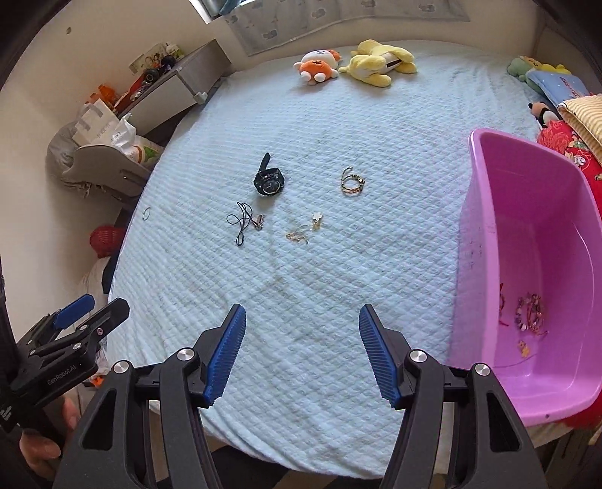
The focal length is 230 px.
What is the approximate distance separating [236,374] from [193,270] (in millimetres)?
264

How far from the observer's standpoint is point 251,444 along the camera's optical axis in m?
0.315

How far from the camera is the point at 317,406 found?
322 millimetres

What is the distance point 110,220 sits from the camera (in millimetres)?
1205

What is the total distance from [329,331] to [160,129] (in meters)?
1.233

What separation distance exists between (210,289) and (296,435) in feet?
1.130

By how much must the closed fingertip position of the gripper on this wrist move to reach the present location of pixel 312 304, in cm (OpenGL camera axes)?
(1.6, -4.4, -26.2)

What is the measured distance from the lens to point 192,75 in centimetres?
66.5

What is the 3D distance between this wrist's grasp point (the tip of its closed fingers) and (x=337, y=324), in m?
0.254

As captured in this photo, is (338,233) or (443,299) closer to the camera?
(443,299)

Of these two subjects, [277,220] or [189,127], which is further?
[189,127]

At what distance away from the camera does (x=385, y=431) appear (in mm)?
272

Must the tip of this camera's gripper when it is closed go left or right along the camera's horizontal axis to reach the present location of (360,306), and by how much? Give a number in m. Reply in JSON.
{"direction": "right", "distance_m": 0.093}

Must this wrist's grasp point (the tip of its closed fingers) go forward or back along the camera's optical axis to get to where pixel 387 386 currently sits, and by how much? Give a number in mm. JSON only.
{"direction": "back", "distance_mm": 56}

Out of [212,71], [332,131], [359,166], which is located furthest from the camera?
[212,71]

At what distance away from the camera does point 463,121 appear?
0.420 m

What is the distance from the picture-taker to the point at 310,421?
1.026 feet

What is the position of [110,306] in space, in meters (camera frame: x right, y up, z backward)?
(-0.146, -0.038, -0.127)

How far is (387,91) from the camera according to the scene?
533 millimetres

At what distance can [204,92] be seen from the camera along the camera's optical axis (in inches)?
29.66

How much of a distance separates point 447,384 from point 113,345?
0.840 metres

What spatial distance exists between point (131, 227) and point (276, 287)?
0.669 metres

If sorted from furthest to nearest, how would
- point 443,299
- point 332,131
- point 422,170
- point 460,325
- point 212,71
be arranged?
point 212,71, point 332,131, point 422,170, point 443,299, point 460,325

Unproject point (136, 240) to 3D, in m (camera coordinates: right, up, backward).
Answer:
(-0.573, 0.055, -0.645)

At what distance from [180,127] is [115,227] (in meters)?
0.689

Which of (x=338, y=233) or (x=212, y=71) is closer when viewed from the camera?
(x=338, y=233)

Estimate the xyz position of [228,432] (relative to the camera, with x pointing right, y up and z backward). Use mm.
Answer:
(-144, -341, -335)
